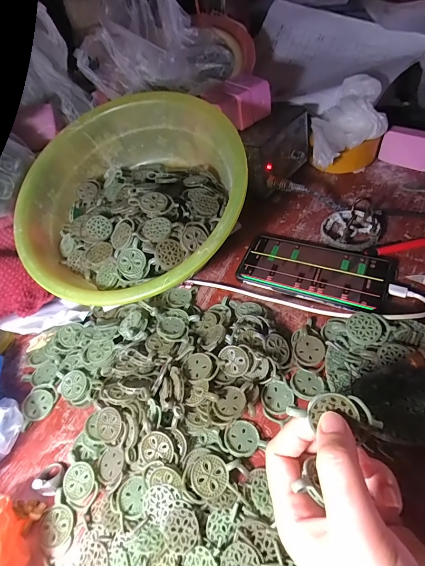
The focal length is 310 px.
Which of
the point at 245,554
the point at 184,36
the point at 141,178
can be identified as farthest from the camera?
the point at 184,36

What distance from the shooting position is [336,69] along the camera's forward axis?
0.543 metres

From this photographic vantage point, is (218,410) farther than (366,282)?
No

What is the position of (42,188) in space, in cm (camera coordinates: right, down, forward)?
(-21.4, -11.8, 38.9)

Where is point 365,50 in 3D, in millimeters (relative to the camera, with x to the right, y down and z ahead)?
(262, -400, 532)

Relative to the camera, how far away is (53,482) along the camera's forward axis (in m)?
0.268

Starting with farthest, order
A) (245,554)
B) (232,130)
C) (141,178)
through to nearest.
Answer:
(141,178) > (232,130) > (245,554)

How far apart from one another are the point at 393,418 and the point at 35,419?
1.081 feet

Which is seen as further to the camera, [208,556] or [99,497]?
[99,497]

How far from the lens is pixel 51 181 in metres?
0.398

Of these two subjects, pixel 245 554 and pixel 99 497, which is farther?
pixel 99 497

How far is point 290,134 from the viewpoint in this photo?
43.4 cm

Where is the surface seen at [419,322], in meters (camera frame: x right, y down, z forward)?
(0.190, 0.036, 0.283)

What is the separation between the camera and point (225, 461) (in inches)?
9.86

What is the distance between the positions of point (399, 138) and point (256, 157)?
0.715 feet

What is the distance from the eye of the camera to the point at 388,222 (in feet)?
1.321

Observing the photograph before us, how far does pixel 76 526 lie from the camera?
252mm

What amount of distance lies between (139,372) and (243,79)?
401mm

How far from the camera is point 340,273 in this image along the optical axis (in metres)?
0.351

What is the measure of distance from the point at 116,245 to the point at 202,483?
23.5 cm

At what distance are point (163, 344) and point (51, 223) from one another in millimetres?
228

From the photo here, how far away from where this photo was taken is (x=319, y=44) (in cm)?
55.5

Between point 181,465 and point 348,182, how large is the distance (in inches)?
16.99
